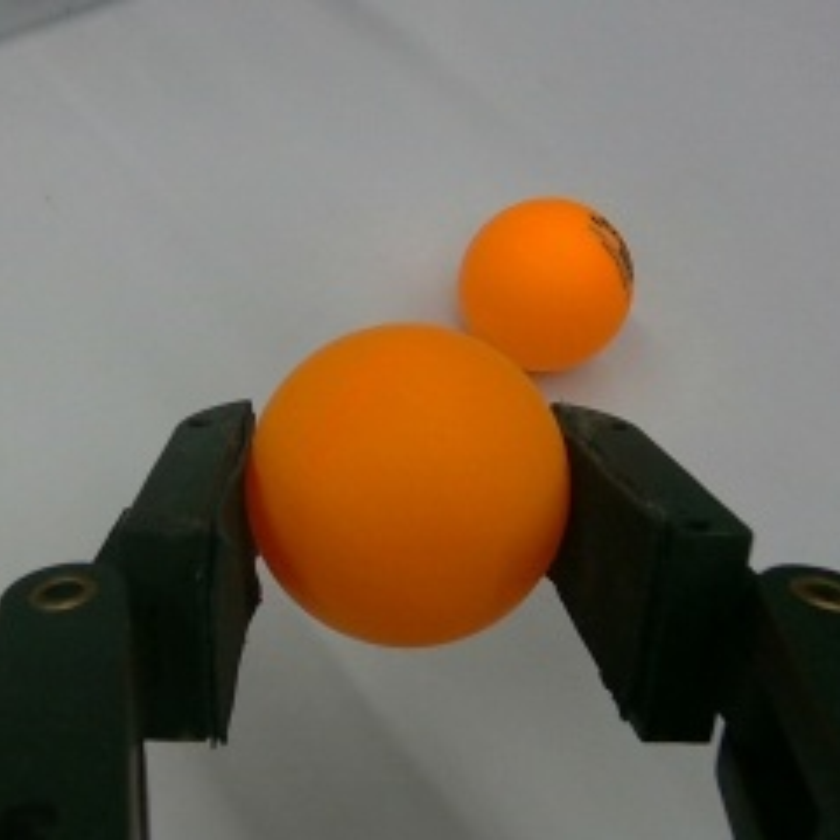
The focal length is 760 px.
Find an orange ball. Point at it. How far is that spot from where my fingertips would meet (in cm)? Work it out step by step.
Where the fingertips would meet: at (398, 463), depth ~ 11.2 cm
Orange ball: at (407, 481), depth ~ 6.6 cm
Forward = object depth - fingertip depth = 6.6 - 11.2 = -4.6 cm
Right of the fingertips ~ -0.3 cm
Down from the fingertips ~ -0.1 cm
Distance = sqrt(forward**2 + right**2 + down**2) = sqrt((-4.6)**2 + (-0.3)**2 + (-0.1)**2) = 4.6 cm
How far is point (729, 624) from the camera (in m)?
0.070
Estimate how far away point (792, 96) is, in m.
0.254
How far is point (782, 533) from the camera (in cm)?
17.3
